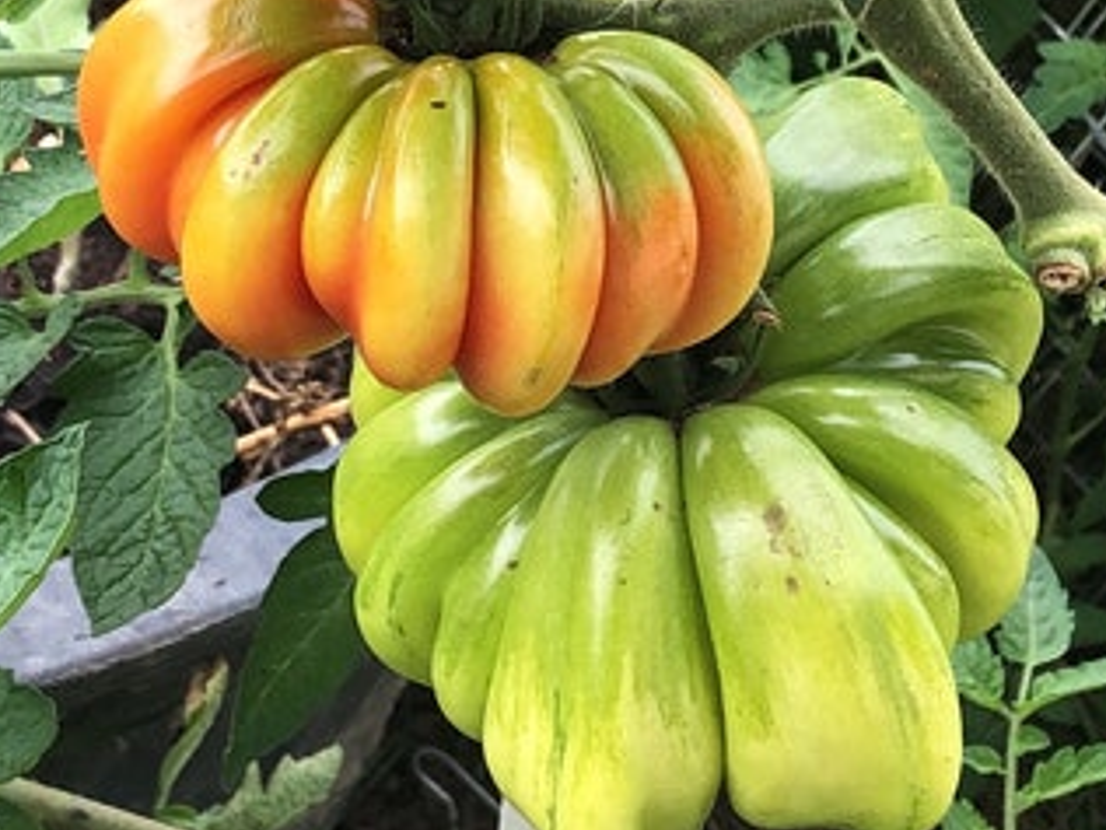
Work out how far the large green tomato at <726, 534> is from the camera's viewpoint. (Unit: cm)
42.7
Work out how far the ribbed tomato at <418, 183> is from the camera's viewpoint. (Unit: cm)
39.2
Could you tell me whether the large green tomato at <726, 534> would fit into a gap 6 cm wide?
No.
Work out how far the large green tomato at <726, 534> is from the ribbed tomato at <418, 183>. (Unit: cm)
6.9
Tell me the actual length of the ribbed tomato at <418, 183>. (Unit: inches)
3.3
